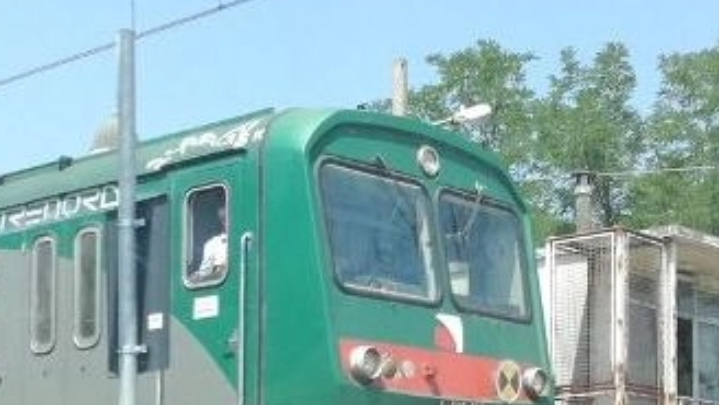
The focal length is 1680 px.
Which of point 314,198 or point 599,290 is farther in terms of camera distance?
point 599,290

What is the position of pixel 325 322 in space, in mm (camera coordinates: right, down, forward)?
(-207, 735, 10281)

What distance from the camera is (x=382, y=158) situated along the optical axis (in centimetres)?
1133

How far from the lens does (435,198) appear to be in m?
11.6

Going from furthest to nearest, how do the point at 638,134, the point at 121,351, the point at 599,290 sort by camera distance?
the point at 638,134, the point at 599,290, the point at 121,351

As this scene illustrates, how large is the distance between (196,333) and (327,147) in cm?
146

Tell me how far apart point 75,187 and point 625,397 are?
663cm

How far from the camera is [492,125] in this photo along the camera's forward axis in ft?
125

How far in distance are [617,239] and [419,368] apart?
6.08 m

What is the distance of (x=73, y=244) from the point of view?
11827 mm

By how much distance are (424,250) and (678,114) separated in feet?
93.1

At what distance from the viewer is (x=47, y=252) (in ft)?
39.5

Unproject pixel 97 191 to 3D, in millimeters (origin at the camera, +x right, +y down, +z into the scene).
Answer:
(-1810, -76, 11710)

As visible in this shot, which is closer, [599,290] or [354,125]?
[354,125]

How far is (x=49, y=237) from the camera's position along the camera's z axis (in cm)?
1204

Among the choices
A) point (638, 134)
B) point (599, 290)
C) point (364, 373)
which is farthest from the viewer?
point (638, 134)

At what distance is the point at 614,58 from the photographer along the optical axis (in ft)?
126

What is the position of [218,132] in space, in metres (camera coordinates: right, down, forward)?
(-0.93, -0.46, 11.15)

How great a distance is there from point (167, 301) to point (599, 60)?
2846cm

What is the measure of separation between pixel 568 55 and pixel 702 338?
19.3 meters

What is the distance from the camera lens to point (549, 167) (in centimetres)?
3800

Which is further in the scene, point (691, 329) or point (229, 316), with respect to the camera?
point (691, 329)

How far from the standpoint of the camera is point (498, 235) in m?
12.2
